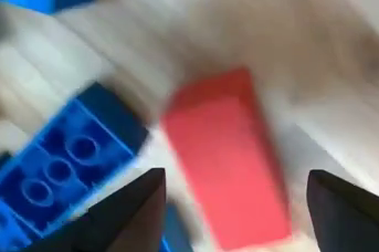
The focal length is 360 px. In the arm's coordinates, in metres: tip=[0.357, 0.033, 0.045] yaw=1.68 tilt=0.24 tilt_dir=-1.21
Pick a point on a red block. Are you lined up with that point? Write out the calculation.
Red block: pixel (229, 159)
Going straight down, the gripper lands at: (244, 168)
Gap right in the image ≈ -0.005 m
Gap up in the image ≈ 0.003 m
Image right, in the arm's axes = (cos(yaw), sin(yaw)) = (cos(1.68), sin(1.68)) = (-0.109, 0.994)
Image up, in the arm's axes = (-sin(yaw), cos(yaw)) = (-0.994, -0.109)
Move = gap right · image right + gap up · image up = -0.005 · (-0.109, 0.994) + 0.003 · (-0.994, -0.109) = (-0.002, -0.005) m
Goal = tip + move = (0.357, 0.033) + (-0.002, -0.005) = (0.355, 0.028) m
Distance to move = √((-0.002)² + (-0.005)²) = 0.005 m
Lined up (within 0.02 m)? 0.005 < 0.02, so yes
